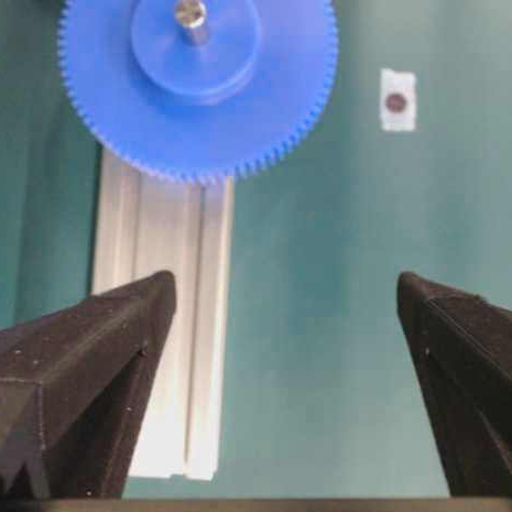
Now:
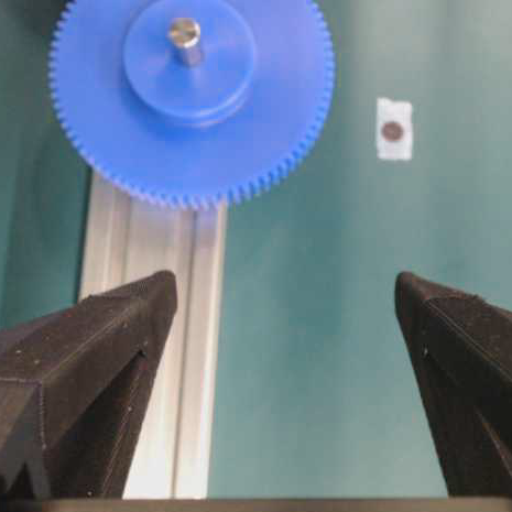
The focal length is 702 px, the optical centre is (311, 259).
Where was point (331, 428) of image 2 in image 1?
[336, 394]
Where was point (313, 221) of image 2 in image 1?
[318, 194]
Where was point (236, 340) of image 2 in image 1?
[244, 310]
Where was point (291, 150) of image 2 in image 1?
[295, 126]
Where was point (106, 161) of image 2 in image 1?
[116, 137]
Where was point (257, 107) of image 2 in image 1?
[261, 84]
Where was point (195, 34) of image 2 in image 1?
[201, 14]
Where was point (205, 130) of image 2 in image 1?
[210, 108]
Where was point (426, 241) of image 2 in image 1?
[429, 213]
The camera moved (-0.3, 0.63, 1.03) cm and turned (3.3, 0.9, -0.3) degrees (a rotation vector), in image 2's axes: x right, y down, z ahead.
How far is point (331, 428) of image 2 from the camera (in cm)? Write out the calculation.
In image 1: (336, 394)
Lens distortion: small
With the camera's turn undone = (336, 394) rotated by (-3.3, -0.9, 0.3) degrees = (324, 436)
Shift in y = 436 - 428 = 8 px, too small to triangulate
Depth ≈ 32.8 cm
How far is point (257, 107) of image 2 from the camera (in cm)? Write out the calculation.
In image 1: (261, 84)
Lens distortion: small
With the camera's turn undone = (261, 84) rotated by (-3.3, -0.9, 0.3) degrees = (251, 126)
Shift in y = 126 - 107 = 19 px
Pixels from centre = 126 - 259 = -133 px
Depth = (focal length · move down - pixels from centre · move ahead) / shift = (702 · 0.63 - (-133) · 1.03) / 19 = (442.26 - (-136.99)) / 19 = 579.25 / 19 = 30.5 cm
